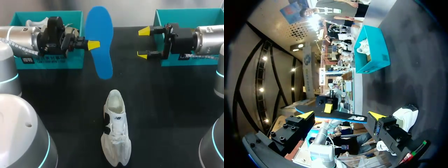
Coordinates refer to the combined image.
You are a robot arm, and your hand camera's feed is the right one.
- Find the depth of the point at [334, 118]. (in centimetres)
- The depth is 20.7 centimetres.
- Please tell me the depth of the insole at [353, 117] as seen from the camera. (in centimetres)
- Roughly 22.2 centimetres.
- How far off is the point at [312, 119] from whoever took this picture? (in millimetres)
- About 101 millimetres from the camera.
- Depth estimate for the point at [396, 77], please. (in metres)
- I'd say 0.330 metres.
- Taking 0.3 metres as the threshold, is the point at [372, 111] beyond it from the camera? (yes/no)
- yes
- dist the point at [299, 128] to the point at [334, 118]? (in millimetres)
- It comes to 156 millimetres.
